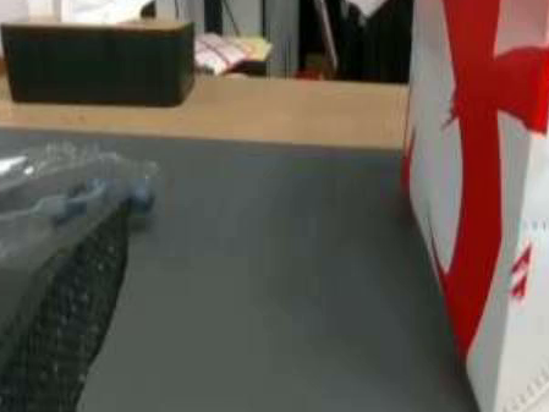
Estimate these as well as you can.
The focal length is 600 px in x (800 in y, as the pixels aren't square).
Prompt: Work out how far the surface at (x=76, y=333) is from the surface at (x=25, y=65).
Response: 0.754 metres

Prompt: Let me know the depth of the surface at (x=76, y=333).
Response: 0.100 metres

Prompt: Need depth of the surface at (x=228, y=349) from the camera.
Response: 0.376 metres

Prompt: Depth of the surface at (x=258, y=336) from the viewer?
Response: 0.385 metres

Prompt: What distance is the surface at (x=523, y=28) from the camera at?
Response: 0.246 metres

Prompt: Say how far the surface at (x=258, y=336) is from the surface at (x=228, y=349).
Response: 0.021 metres

